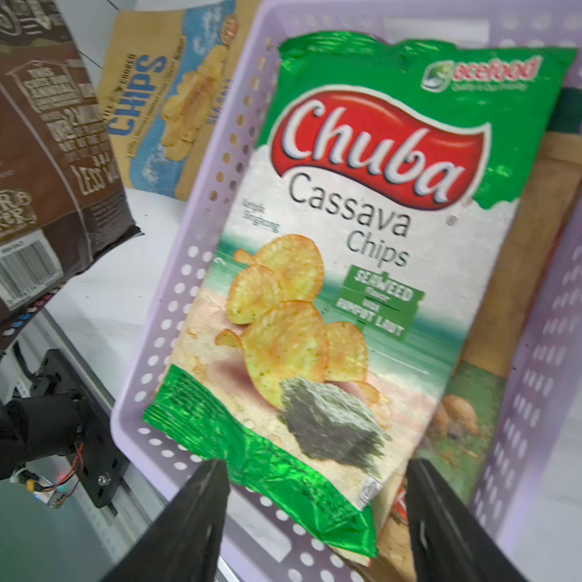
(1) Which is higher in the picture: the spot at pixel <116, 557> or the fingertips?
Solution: the fingertips
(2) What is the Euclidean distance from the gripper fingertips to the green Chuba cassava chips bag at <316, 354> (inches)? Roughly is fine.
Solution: 4 inches
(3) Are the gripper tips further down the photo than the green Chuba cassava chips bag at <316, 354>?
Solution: yes
